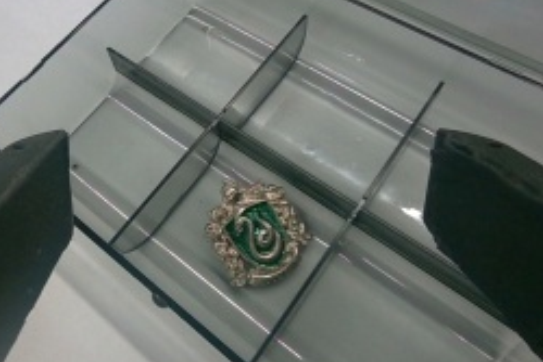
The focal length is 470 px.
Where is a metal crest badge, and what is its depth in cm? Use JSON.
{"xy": [259, 235], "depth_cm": 16.7}
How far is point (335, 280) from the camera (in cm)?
16.4
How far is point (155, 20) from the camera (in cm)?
21.4
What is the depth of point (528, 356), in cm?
14.7
